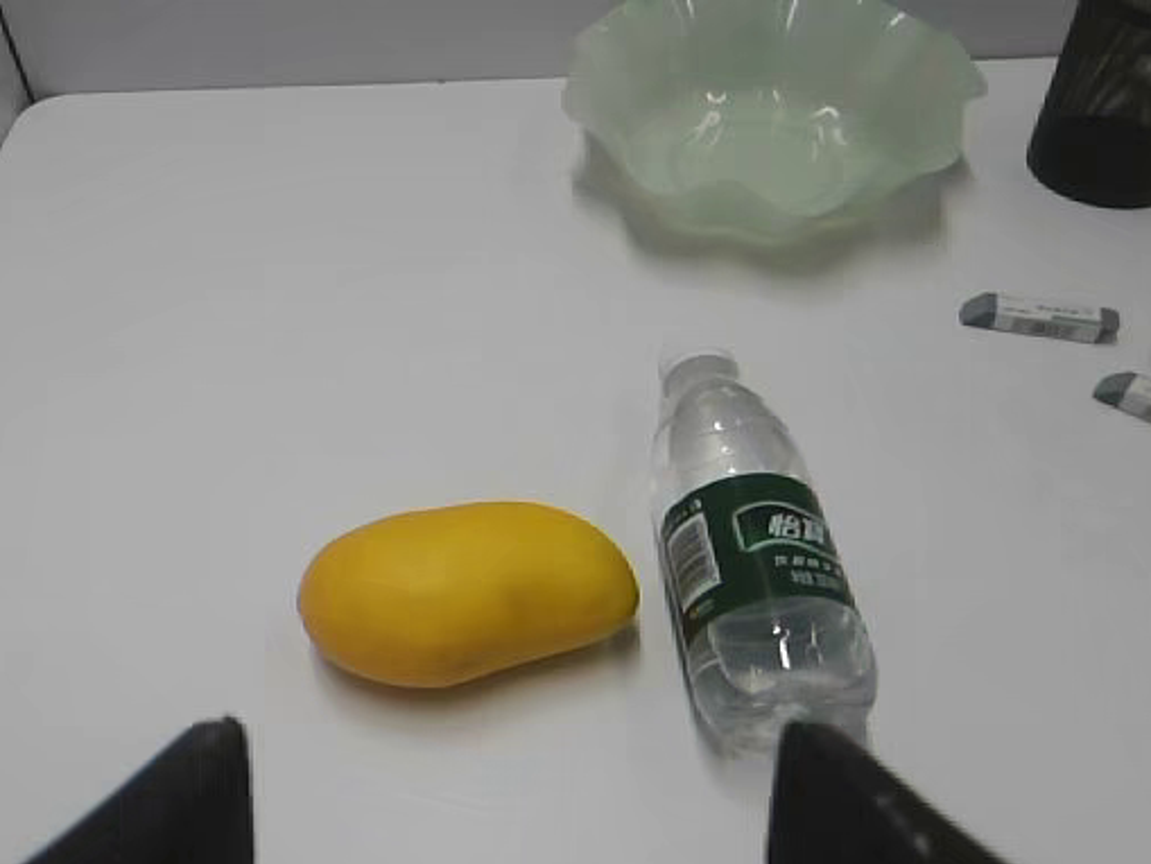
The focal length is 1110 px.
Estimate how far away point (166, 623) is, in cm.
42.8
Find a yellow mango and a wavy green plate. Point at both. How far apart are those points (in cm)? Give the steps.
Yellow mango: at (462, 591), depth ≈ 37.0 cm
Wavy green plate: at (772, 105), depth ≈ 64.6 cm
Gap across the image ≈ 31.2 cm
Depth gap = 64.6 - 37.0 = 27.6 cm
Distance = sqrt(gap across the image^2 + depth gap^2) = sqrt(31.2^2 + 27.6^2) = 41.7 cm
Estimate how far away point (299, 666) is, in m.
0.413
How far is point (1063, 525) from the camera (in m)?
0.441
